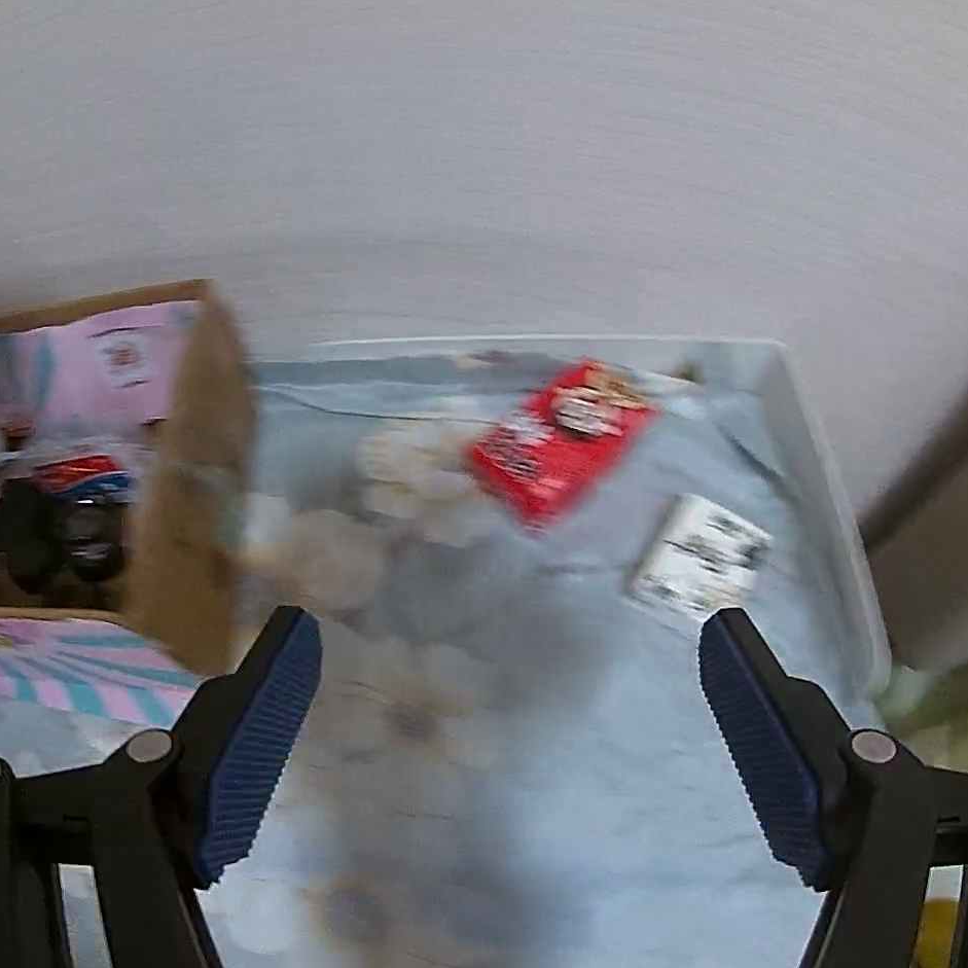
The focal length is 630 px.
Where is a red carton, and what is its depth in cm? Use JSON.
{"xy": [571, 432], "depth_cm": 29.3}
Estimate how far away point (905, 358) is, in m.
0.34
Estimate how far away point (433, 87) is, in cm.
22.5
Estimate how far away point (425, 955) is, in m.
0.18
